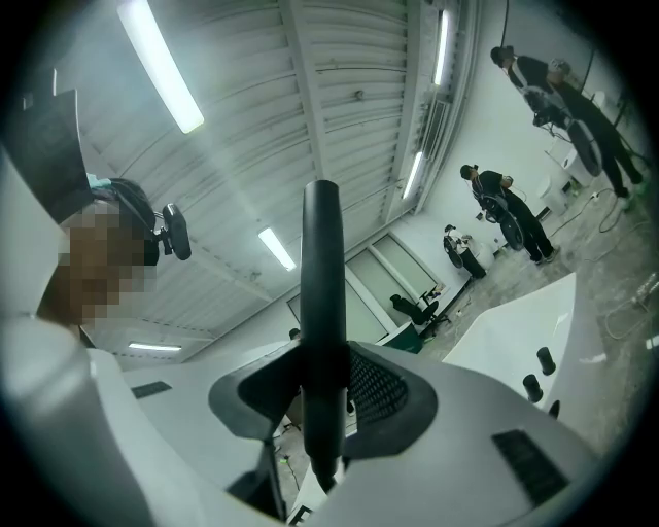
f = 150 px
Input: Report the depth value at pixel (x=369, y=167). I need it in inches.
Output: 89.8 in
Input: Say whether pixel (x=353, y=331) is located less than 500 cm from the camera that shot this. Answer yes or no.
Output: Yes
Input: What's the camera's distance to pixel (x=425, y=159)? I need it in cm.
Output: 255.2 cm
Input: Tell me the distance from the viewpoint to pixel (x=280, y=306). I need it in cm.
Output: 344.7 cm
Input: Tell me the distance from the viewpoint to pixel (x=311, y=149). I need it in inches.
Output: 61.1 in
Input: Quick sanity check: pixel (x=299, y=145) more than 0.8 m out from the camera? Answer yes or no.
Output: Yes
